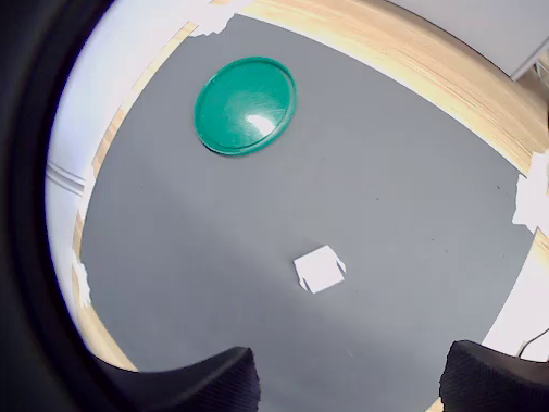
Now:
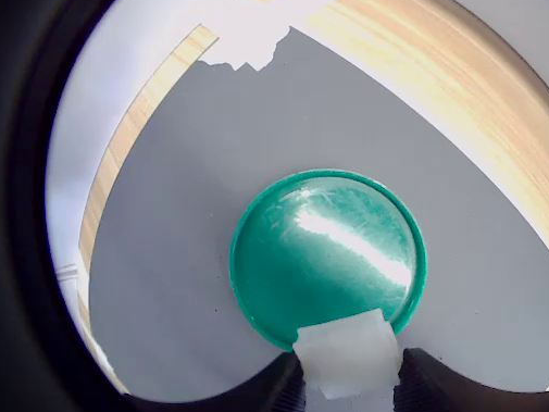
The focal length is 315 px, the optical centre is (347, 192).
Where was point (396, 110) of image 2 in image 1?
[283, 33]
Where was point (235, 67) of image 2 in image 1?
[207, 34]
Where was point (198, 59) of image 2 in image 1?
[188, 36]
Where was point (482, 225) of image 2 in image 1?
[338, 73]
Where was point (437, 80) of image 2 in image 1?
[309, 18]
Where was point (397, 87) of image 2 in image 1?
[285, 25]
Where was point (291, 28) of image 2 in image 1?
[235, 13]
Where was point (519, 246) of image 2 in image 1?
[375, 84]
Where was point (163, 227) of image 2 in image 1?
[162, 111]
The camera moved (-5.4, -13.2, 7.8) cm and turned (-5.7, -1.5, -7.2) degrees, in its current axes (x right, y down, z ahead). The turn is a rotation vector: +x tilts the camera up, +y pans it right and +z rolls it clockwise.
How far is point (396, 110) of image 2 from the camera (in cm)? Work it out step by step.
Same point in image 1: (283, 33)
Lens distortion: too large to triangulate
Depth by eye ≈ 14.1 cm
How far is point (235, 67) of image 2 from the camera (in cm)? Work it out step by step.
Same point in image 1: (207, 34)
Lens distortion: too large to triangulate
Depth by eye ≈ 13.8 cm
